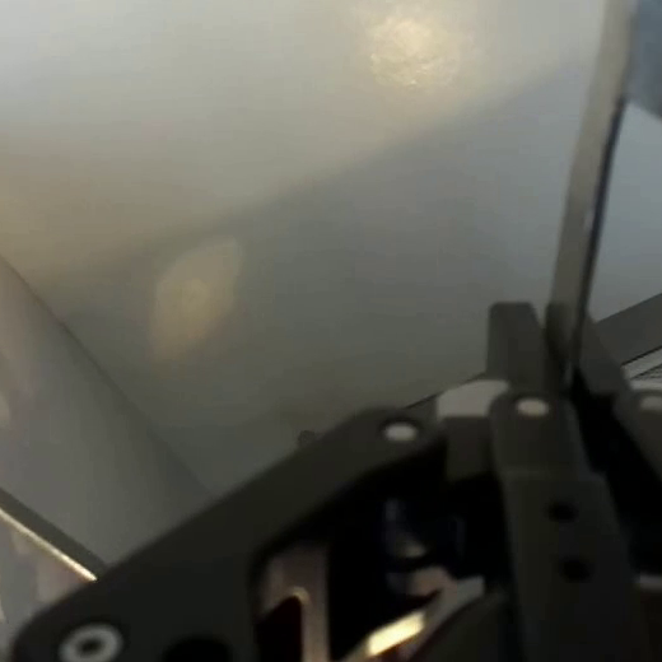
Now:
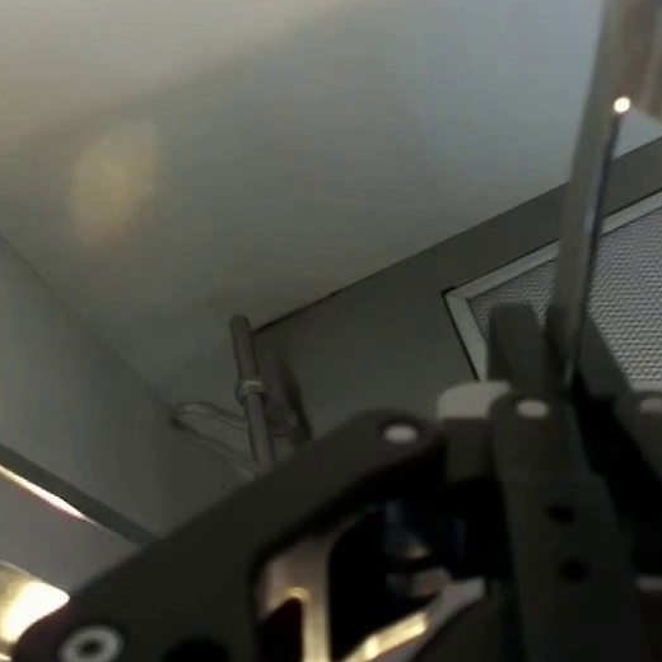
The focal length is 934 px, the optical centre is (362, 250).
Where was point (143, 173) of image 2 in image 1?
[222, 290]
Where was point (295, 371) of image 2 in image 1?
hidden
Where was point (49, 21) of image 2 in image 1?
[146, 145]
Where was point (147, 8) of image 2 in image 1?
[238, 135]
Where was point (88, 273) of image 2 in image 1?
[163, 385]
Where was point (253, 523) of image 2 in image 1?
on the gripper
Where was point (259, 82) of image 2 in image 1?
[338, 205]
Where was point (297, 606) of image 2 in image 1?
on the gripper
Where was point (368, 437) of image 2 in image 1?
on the gripper
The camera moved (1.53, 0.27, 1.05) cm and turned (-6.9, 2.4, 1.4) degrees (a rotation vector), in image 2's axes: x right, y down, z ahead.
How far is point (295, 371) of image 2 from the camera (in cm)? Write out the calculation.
Match in image 1: hidden, so can't triangulate
Estimated depth ≈ 46.6 cm
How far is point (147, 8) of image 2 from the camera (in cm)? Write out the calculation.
Match in image 1: (238, 135)
Lens distortion: small
With the camera's turn undone = (238, 135) rotated by (6.9, -2.4, -1.4) degrees = (190, 21)
Parallax in x = 190 - 147 = 43 px
Pixels from centre = 190 - 362 = -172 px
Depth = (focal length × move right - pixels from centre × move ahead) / parallax = (934 × 1.53 - (-172) × 1.05) / 43 = (1429.02 - (-180.6)) / 43 = 1609.62 / 43 = 37.4 cm
